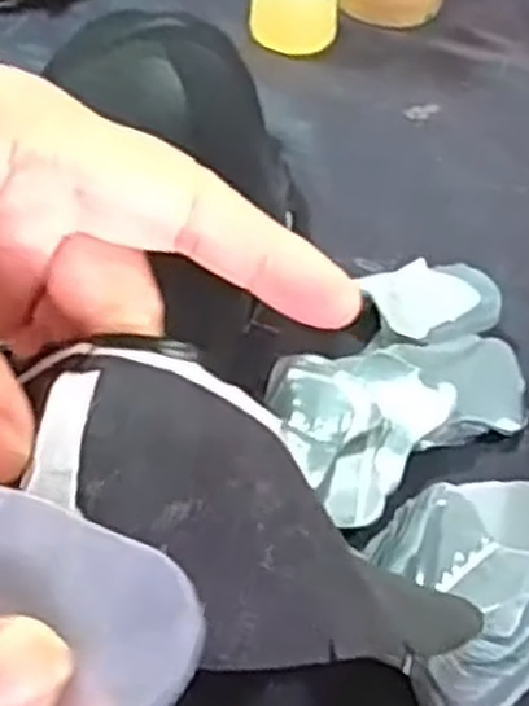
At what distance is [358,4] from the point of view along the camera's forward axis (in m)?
0.795

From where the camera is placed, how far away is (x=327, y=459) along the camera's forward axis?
1.639 feet

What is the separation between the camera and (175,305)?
476mm

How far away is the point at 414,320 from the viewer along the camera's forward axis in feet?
1.754

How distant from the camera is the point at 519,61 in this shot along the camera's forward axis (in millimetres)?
766

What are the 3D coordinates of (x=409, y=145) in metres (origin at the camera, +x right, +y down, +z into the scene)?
(0.101, -0.142, 0.697)

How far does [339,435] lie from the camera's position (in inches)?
19.80

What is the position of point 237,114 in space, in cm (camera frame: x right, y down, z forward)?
(-1.2, -12.0, 52.0)

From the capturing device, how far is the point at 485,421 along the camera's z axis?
51.8 cm

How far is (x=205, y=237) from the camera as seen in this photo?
222mm

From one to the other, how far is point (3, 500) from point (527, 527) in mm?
353

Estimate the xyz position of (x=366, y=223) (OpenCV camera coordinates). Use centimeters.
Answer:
(6.6, -8.2, 64.1)

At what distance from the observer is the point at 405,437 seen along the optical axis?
1.646ft
